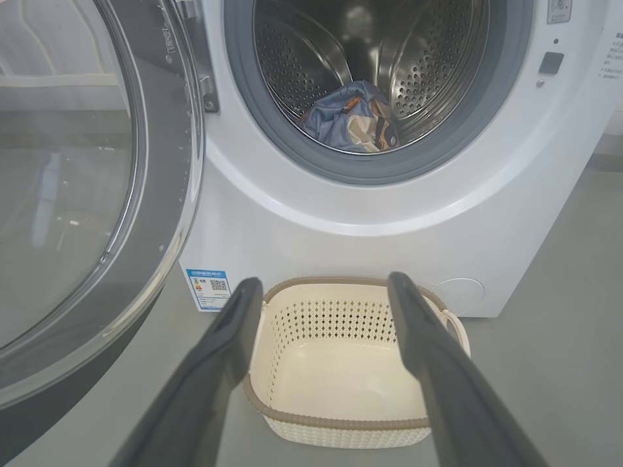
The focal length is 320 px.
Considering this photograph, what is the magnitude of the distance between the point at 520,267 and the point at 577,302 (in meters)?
0.253

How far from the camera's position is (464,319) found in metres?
0.588

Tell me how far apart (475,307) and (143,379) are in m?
0.570

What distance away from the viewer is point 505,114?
1.179 ft

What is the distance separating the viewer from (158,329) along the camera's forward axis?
1.971ft

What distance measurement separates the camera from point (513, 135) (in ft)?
1.226

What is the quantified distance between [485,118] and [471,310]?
1.145ft

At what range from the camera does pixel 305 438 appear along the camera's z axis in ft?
1.314

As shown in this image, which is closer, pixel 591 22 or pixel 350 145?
pixel 591 22

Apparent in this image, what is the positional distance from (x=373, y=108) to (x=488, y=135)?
187 millimetres

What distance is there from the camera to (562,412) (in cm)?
45.0

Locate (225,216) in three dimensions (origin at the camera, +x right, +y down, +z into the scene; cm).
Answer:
(-12.0, -2.4, 45.8)

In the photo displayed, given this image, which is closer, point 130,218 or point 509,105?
point 130,218

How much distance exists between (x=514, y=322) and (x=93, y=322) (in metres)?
0.649

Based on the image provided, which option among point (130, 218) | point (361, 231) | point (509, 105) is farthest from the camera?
point (361, 231)

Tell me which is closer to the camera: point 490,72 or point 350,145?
point 490,72

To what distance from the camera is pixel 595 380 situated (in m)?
0.483

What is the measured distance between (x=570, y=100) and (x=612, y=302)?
0.515m

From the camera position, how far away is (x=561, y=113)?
0.341 metres

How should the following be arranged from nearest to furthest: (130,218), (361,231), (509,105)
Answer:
(130,218) < (509,105) < (361,231)

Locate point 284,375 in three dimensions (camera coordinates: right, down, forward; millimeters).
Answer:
(-43, 231, 528)

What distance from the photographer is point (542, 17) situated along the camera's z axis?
11.55 inches

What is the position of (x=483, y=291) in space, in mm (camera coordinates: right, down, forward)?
(294, 100, 529)
